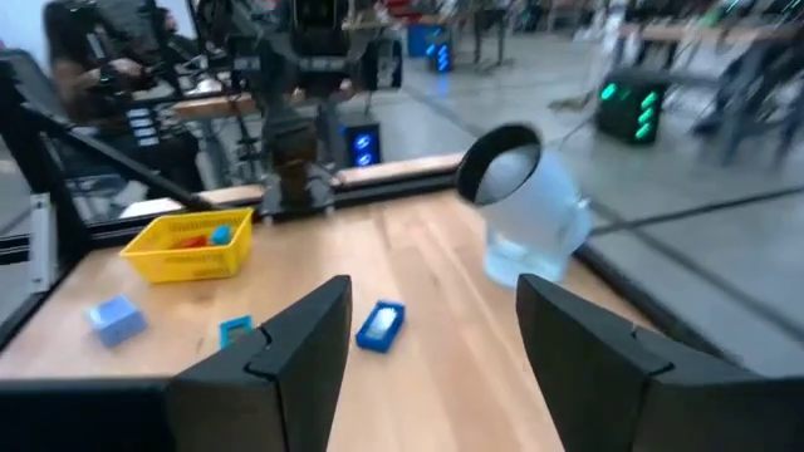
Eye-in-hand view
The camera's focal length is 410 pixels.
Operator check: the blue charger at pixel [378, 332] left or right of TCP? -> Left, judging by the image.
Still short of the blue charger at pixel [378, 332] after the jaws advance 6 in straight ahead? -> yes
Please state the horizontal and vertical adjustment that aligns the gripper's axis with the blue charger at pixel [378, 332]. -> It's 1.4 in to the left and 8.1 in down.
